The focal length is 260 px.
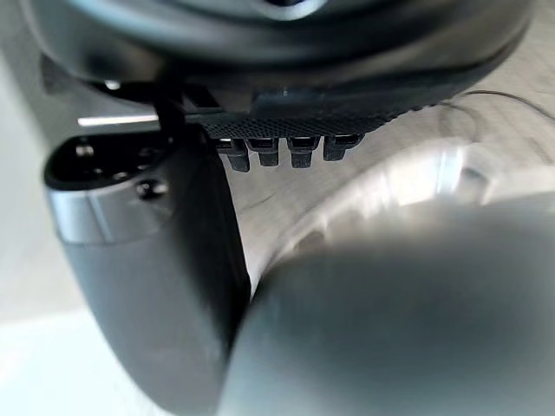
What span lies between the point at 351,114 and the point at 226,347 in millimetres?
69

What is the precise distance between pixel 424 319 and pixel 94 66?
98 millimetres

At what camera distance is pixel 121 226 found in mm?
47

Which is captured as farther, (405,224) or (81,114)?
(405,224)

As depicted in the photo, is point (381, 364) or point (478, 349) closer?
point (381, 364)

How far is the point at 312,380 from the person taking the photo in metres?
0.064

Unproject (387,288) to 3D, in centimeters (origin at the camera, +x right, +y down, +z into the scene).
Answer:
(3.6, 2.7, 9.2)

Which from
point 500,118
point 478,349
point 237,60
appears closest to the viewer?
point 237,60

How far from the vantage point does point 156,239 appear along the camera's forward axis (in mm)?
50

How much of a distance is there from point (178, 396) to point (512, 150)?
0.858 metres

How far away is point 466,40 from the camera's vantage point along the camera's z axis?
45 millimetres

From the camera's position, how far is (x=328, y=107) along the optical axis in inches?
2.37

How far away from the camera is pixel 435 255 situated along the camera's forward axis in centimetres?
10.0

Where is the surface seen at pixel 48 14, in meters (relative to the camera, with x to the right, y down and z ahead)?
(-0.037, -0.031, 0.040)

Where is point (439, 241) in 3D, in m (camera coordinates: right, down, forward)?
(0.063, 0.012, 0.108)

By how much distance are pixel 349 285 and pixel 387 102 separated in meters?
0.060

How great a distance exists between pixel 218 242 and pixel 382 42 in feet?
0.168

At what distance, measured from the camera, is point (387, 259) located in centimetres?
9.7

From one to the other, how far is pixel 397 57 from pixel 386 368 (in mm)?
66

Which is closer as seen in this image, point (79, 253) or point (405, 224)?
point (79, 253)

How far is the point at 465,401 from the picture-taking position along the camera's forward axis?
82mm

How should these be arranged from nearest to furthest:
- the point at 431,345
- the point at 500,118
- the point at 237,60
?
the point at 237,60, the point at 431,345, the point at 500,118

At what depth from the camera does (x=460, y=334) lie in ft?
0.335
